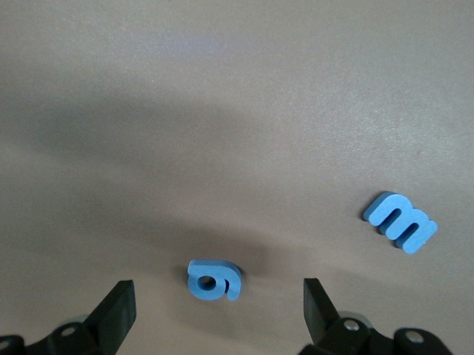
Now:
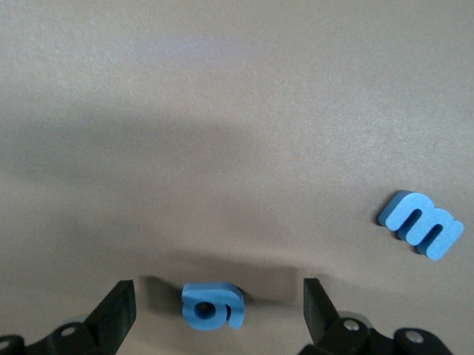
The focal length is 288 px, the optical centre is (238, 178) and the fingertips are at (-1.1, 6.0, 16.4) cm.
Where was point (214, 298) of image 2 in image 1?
[215, 273]
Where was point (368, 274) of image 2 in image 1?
[351, 262]
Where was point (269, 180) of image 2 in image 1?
[269, 175]
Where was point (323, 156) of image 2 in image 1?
[318, 157]
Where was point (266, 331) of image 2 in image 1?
[259, 304]
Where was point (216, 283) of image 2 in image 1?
[218, 261]
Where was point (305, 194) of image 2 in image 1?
[300, 189]
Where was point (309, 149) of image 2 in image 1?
[307, 150]
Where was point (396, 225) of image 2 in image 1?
[378, 221]
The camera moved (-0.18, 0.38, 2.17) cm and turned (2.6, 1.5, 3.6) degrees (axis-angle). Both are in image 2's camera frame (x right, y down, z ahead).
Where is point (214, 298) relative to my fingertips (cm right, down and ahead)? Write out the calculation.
Same point in image 1: (215, 273)
Lens distortion: small
Corrected for the turn = (215, 273) rotated by (-2.6, -1.5, -3.6) degrees = (214, 289)
Parallax in y = 289 - 298 = -9 px, too small to triangulate
Estimated depth ≈ 14.9 cm
Right of the camera = (x - centre x) * depth / focal length = (214 - 238) * 14.9 / 288 = -1.2 cm
Down from the camera = (y - centre y) * depth / focal length = (298 - 178) * 14.9 / 288 = 6.2 cm
Offset = (right, down, depth) - fingertips = (-1.2, 6.2, 14.9) - (-1.1, 6.0, 16.4) = (-0.1, 0.2, -1.5) cm
Between the fingers? yes
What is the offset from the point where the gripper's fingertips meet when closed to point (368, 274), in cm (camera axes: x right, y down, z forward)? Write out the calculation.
Same point in image 1: (351, 262)
Lens distortion: small
Corrected for the turn = (351, 262) rotated by (-2.6, -1.5, -3.6) degrees = (349, 268)
Parallax in x = 349 - 368 = -19 px
Pixels from centre = 349 - 238 = 111 px
Depth = (focal length * move right - pixels from centre * move ahead) / parallax = (288 * (-0.18) - 111 * 2.17) / (-19) = (-51.84 - 240.87) / (-19) = -292.71 / (-19) = 15.4 cm
Right of the camera = (x - centre x) * depth / focal length = (368 - 238) * 15.4 / 288 = 7.0 cm
Down from the camera = (y - centre y) * depth / focal length = (274 - 178) * 15.4 / 288 = 5.1 cm
Offset = (right, down, depth) - fingertips = (7.0, 5.1, 15.4) - (-1.1, 6.0, 16.4) = (8.1, -0.9, -1.0) cm
Between the fingers? no
